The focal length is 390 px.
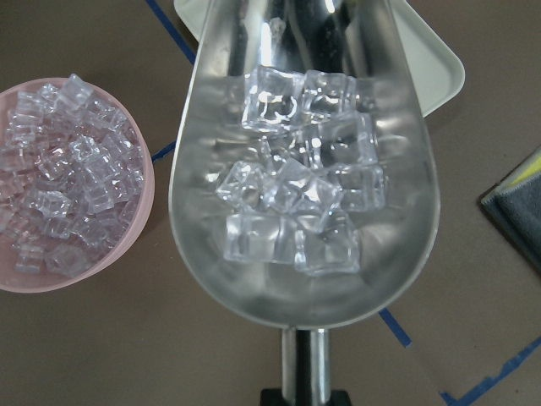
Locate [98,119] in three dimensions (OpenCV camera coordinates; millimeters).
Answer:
(-169, -80, 381)

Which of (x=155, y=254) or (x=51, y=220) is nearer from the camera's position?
(x=51, y=220)

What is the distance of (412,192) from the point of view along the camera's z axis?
162 millimetres

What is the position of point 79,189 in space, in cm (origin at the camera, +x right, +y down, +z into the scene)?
(-18.7, -1.2, 38.2)

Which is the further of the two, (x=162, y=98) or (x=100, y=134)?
(x=162, y=98)

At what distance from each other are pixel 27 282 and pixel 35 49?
0.990ft

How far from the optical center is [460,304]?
39.6cm

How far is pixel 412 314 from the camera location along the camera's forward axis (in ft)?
1.31

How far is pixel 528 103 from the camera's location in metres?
0.43

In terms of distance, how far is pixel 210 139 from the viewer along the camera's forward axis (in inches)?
6.73

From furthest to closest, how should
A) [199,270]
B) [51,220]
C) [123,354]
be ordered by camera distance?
[123,354]
[51,220]
[199,270]

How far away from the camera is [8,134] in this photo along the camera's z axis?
40.6 centimetres

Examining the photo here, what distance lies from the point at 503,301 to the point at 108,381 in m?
0.41

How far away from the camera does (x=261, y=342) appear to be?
403 mm

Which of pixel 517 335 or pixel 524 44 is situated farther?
pixel 524 44

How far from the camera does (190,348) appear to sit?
1.338 feet

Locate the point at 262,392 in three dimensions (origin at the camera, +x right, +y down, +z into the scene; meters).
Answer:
(-0.003, 0.066, 0.135)

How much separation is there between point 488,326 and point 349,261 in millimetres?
326

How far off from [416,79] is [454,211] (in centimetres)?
15.3

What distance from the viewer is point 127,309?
1.377 ft

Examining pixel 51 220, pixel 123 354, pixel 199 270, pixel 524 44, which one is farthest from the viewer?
pixel 524 44

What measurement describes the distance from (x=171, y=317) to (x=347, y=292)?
32.3 cm

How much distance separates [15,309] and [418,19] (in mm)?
557
